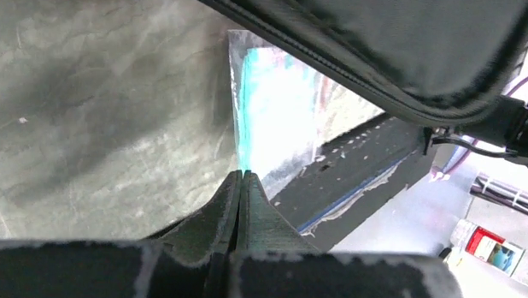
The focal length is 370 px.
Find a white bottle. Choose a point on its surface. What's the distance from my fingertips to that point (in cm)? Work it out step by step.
Where the fingertips would meet: pixel (244, 178), depth ≈ 14.9 cm
White bottle: pixel (506, 256), depth ≈ 73.3 cm
Forward = object depth - fingertip depth = 73.3 - 14.9 = 58.4 cm
Right of the fingertips ≈ 50.1 cm
Down from the fingertips ≈ 22.6 cm
Distance = √(forward² + right² + down²) = √(58.4² + 50.1² + 22.6²) = 80.2 cm
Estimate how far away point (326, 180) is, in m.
0.31
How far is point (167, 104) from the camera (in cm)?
17.4
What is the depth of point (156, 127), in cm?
17.4
